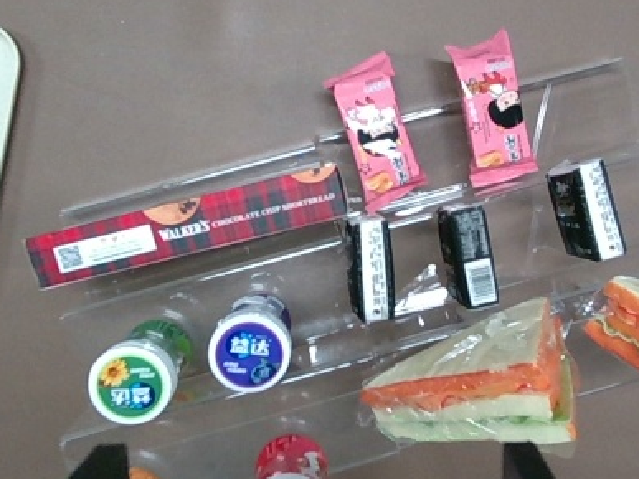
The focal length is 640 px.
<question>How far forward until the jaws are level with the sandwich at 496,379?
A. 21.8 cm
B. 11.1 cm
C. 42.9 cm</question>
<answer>A.</answer>
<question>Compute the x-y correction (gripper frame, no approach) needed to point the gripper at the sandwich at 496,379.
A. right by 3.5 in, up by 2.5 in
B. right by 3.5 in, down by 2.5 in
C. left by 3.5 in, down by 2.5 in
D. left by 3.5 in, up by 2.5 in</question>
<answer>B.</answer>
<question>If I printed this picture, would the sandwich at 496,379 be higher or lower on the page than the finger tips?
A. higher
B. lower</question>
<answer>A.</answer>
